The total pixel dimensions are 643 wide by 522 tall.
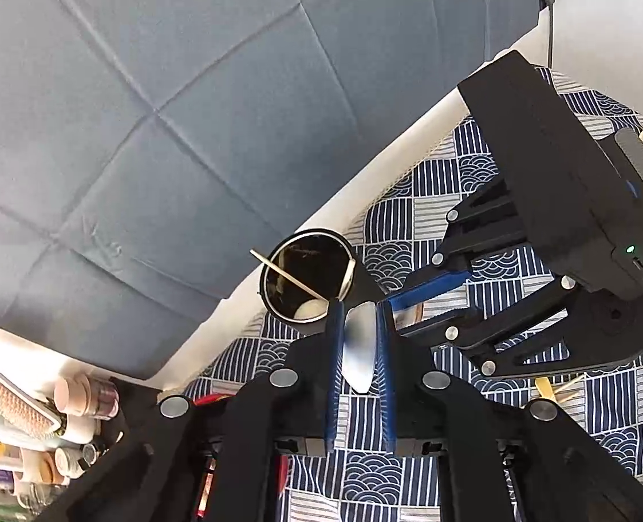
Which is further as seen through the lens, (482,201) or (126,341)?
(126,341)

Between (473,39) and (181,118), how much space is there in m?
0.526

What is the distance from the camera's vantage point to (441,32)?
46.0 centimetres

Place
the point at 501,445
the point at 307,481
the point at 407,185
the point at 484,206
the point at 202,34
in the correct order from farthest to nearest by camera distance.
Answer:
the point at 407,185, the point at 307,481, the point at 202,34, the point at 484,206, the point at 501,445

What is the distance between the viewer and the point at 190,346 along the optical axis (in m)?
0.579

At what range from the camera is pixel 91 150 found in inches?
11.80

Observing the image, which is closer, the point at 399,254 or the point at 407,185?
the point at 399,254

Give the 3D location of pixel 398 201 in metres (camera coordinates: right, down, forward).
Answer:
(0.117, -0.090, 0.527)

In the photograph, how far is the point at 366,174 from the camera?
1.895 ft

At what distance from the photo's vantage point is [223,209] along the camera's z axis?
45.7 centimetres

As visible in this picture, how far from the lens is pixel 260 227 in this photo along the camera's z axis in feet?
1.704

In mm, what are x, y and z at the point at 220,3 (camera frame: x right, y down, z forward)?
(-111, -257, 279)

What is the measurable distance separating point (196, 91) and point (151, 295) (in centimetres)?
29.1

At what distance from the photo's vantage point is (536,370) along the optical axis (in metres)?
0.127

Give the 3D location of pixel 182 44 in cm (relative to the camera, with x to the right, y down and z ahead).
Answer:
(-14.8, -21.3, 28.9)

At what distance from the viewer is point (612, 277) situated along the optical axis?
75 millimetres

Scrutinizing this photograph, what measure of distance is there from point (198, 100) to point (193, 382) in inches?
16.74

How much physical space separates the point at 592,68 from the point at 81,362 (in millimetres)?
1301

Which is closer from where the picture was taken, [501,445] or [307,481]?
[501,445]

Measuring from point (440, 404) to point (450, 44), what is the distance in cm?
60.6

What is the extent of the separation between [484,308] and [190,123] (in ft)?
1.369

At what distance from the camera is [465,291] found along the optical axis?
1.418ft

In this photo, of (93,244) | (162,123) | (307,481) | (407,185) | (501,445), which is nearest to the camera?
(501,445)
